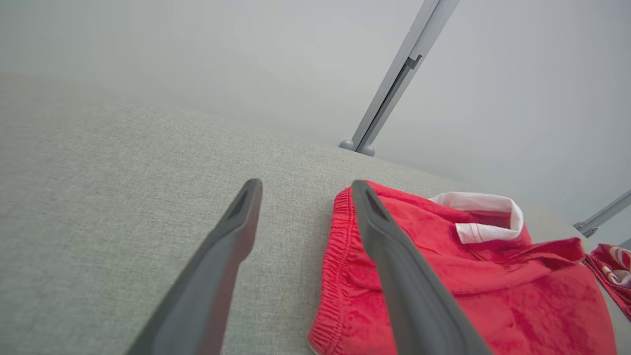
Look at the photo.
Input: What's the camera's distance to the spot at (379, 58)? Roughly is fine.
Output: about 56 centimetres
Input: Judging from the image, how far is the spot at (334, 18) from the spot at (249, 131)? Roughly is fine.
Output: about 34 centimetres
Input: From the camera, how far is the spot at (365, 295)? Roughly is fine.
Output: about 16 centimetres
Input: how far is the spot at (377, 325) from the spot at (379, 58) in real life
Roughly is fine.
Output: about 56 centimetres
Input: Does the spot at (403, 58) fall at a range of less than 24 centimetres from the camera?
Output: nope
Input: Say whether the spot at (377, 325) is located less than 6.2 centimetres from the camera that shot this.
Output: nope
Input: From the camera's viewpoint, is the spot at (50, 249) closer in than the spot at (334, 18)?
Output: yep
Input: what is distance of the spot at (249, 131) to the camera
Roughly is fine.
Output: about 35 centimetres
